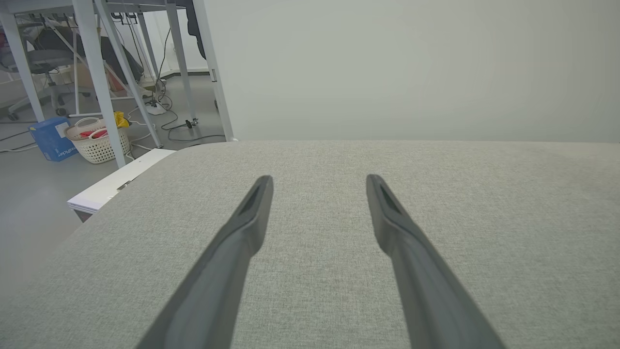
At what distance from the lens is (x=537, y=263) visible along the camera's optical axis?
0.212 metres

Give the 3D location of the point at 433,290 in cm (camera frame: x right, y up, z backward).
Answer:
(3.3, -3.3, -6.1)

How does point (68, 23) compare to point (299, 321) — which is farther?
point (68, 23)

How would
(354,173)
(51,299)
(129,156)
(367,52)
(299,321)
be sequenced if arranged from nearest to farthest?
(299,321) < (51,299) < (354,173) < (367,52) < (129,156)

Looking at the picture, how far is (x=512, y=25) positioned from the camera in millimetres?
500

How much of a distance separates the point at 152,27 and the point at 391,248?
10.204ft

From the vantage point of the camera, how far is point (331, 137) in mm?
717

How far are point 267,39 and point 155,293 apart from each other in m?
0.579

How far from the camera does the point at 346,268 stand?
22.3cm

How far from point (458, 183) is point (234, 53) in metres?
0.599

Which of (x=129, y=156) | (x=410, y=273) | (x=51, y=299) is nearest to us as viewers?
(x=410, y=273)

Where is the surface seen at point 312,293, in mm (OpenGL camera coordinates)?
(3, -112, -207)

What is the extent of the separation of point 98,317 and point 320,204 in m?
0.239

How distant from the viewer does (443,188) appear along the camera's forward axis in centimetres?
30.7

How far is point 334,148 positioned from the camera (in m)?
0.432

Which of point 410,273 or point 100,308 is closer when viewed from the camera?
point 410,273

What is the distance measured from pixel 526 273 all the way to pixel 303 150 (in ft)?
1.087

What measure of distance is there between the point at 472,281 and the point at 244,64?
0.655m

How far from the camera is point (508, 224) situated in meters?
0.253

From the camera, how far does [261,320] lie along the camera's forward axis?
0.193 metres

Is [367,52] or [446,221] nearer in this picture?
[446,221]

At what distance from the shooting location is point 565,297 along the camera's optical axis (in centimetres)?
18.5

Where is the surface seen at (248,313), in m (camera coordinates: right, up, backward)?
(-0.051, -0.125, -0.197)
